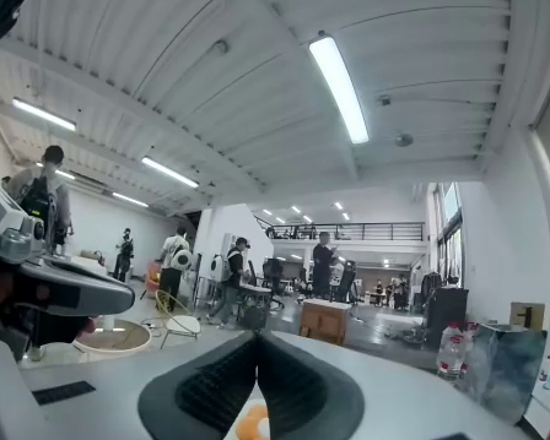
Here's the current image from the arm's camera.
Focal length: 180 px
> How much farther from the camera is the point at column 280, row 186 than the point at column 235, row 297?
about 87 cm
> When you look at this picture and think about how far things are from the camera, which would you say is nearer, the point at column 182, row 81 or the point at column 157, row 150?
the point at column 182, row 81
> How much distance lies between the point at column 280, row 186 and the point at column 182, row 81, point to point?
about 259 cm
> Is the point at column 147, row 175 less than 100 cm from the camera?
no
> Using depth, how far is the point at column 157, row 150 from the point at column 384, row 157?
about 387 cm
